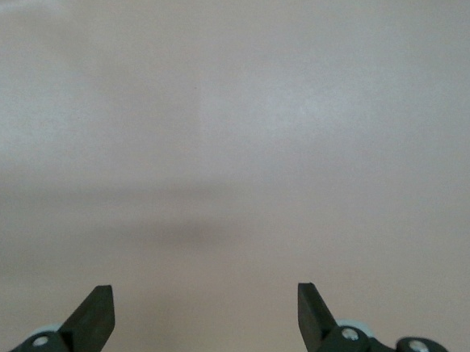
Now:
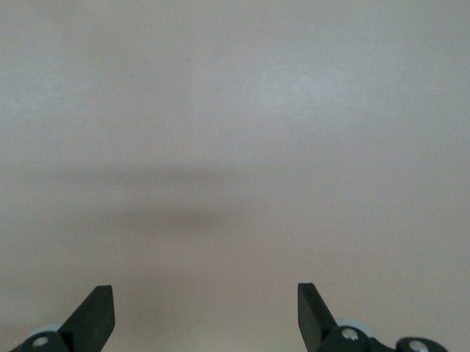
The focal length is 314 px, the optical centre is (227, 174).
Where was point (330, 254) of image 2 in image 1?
[344, 274]
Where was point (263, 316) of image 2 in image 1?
[279, 340]
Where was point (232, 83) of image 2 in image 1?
[239, 109]
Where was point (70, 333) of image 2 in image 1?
on the gripper
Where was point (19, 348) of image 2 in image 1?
on the gripper
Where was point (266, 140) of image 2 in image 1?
[274, 162]
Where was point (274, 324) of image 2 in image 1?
[290, 348]
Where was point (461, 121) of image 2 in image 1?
[466, 137]
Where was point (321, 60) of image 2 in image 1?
[325, 84]
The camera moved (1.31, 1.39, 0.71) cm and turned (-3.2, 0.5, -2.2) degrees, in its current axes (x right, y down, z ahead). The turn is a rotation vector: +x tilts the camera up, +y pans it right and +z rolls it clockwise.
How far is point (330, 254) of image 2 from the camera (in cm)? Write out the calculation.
In image 1: (344, 274)
Lens distortion: small
Corrected for the turn = (344, 274) rotated by (3.2, -0.5, 2.2) degrees = (336, 259)
Parallax in x = 336 − 330 = 6 px, too small to triangulate
Estimated depth ≈ 63.9 cm
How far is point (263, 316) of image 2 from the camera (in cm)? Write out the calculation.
In image 1: (279, 340)
Lens distortion: small
Corrected for the turn = (279, 340) rotated by (3.2, -0.5, 2.2) degrees = (269, 320)
Parallax in x = 269 − 263 = 6 px, too small to triangulate
Estimated depth ≈ 66.9 cm
